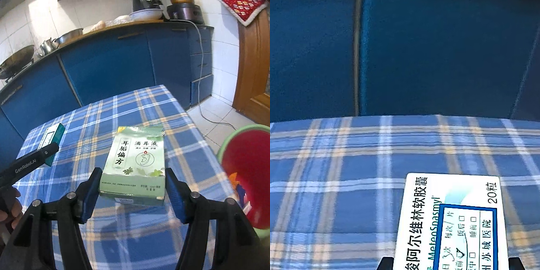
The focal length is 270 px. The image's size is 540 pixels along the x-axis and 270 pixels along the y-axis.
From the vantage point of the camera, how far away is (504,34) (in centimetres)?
57.7

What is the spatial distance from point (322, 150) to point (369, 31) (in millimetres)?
266

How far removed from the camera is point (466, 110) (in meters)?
0.664

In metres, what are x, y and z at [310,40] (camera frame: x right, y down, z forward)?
(-0.159, -0.161, 0.409)

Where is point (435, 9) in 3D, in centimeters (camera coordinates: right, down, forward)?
(4.7, -24.4, 47.5)

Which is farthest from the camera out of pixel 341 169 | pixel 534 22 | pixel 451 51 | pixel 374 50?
pixel 534 22

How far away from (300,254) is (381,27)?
0.395 m

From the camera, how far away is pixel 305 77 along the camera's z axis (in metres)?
0.439

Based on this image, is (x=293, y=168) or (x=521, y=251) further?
(x=293, y=168)

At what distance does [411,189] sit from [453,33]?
467 mm

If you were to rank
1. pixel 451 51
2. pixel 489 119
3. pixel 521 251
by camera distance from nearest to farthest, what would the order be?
pixel 521 251 < pixel 489 119 < pixel 451 51

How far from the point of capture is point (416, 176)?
0.448ft

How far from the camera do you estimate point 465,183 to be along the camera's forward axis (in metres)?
0.129

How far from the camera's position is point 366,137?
0.940 ft

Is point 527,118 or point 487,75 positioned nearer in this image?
point 487,75

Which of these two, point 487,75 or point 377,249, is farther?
point 487,75

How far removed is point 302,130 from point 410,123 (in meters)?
0.126

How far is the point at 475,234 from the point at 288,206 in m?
0.162

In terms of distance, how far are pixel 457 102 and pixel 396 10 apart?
280 millimetres

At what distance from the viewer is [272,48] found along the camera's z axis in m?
0.383

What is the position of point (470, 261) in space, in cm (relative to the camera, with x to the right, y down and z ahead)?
(2.6, 5.1, 9.8)

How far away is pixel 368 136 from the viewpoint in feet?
0.942

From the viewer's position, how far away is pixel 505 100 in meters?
0.713
